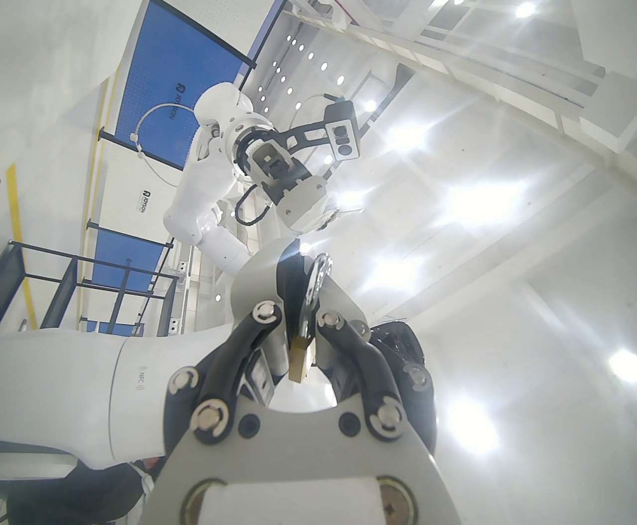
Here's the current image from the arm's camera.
What's the z-distance of the padlock at x=299, y=360 from the camera in m? Digits only.

0.11

So which is further, point x=471, y=350 or point x=398, y=150?

point x=398, y=150

Is the gap between the camera and point x=119, y=302 smaller than 4 metres?

Yes.

whether point x=494, y=203 is farther from the viewer than point x=235, y=76

Yes.

How far does point x=494, y=203 sit from the padlock at x=299, y=360 in m? Digits only.

5.38

